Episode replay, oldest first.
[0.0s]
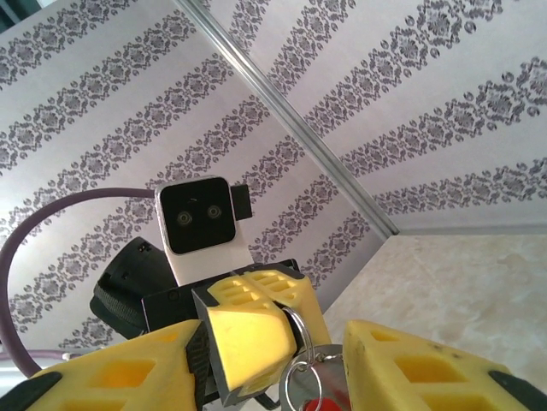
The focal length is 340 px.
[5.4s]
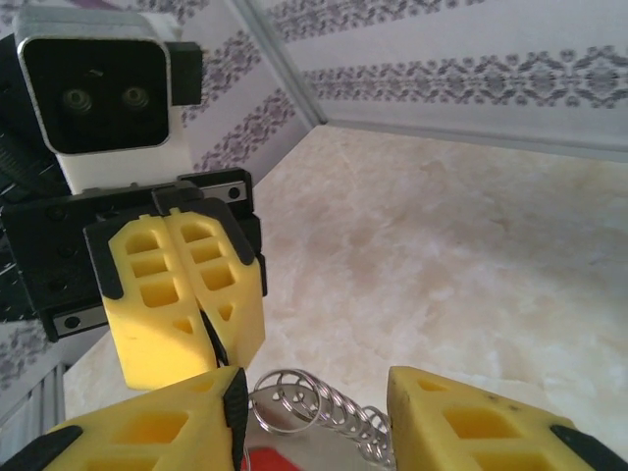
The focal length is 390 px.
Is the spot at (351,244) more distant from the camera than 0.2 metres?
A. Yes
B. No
A
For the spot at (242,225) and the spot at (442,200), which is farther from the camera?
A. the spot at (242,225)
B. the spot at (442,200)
B
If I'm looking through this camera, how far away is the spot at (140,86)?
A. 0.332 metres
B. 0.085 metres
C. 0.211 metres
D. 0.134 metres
D
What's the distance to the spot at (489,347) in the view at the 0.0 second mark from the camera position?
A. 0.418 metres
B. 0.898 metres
A
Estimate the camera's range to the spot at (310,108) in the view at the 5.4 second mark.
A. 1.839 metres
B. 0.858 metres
B
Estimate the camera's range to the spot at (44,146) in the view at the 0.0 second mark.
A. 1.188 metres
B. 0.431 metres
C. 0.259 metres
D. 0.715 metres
D
